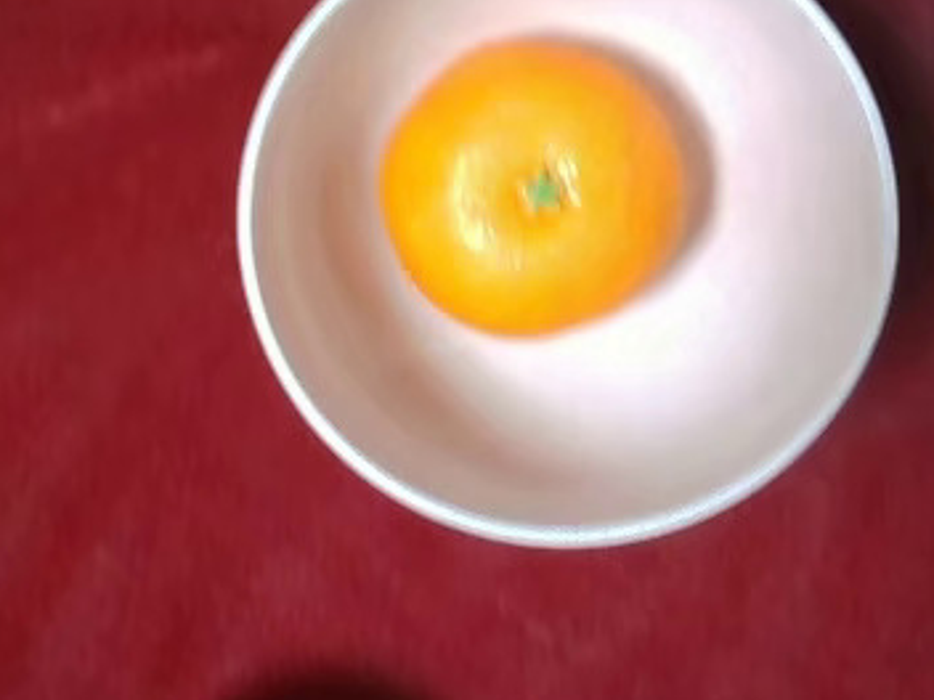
From the image, the width of the orange at pixel column 532, row 168 is estimated at 7.3 centimeters.
The camera is separated from the orange at pixel column 532, row 168 by 37.9 centimeters.
